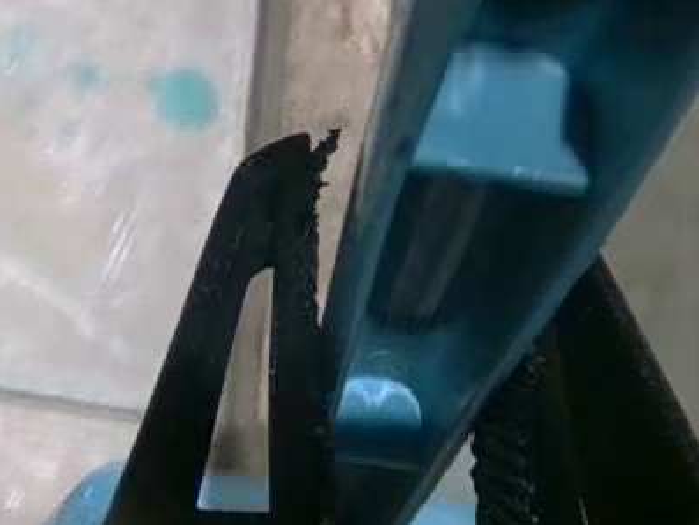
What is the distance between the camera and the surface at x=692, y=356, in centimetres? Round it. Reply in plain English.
The range from the camera to the surface at x=692, y=356 is 45 centimetres.
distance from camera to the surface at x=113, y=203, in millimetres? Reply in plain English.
Measured from the camera, the surface at x=113, y=203 is 413 millimetres away.
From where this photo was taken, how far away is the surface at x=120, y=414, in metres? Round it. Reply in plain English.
Along the camera's viewing axis, the surface at x=120, y=414 is 0.40 metres out.
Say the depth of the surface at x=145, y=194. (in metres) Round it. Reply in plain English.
In this image, the depth of the surface at x=145, y=194 is roughly 0.42 metres.
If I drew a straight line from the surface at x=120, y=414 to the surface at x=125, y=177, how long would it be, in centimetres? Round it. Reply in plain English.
In the real scene, the surface at x=120, y=414 and the surface at x=125, y=177 are separated by 9 centimetres, point to point.
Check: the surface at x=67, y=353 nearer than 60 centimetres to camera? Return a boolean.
True
